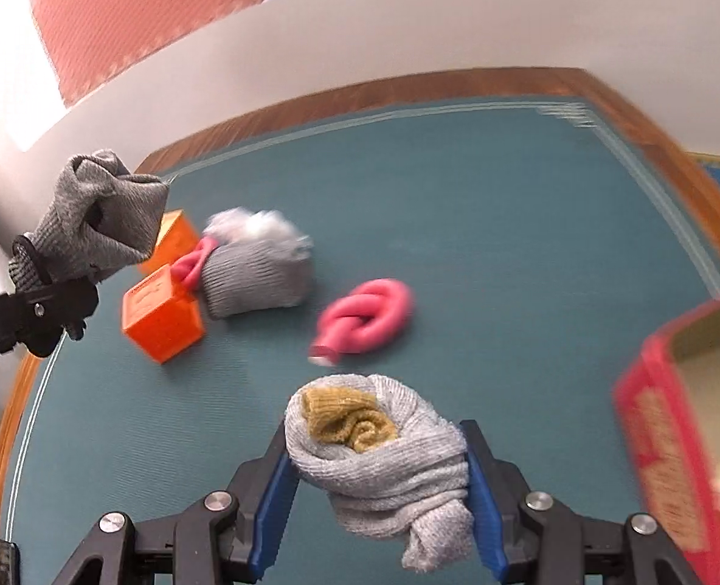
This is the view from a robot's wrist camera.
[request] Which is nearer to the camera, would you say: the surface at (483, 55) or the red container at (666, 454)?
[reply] the red container at (666, 454)
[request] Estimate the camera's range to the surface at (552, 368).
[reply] 0.211 m
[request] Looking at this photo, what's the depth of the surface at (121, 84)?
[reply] 0.622 m
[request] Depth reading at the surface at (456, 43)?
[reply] 0.578 m
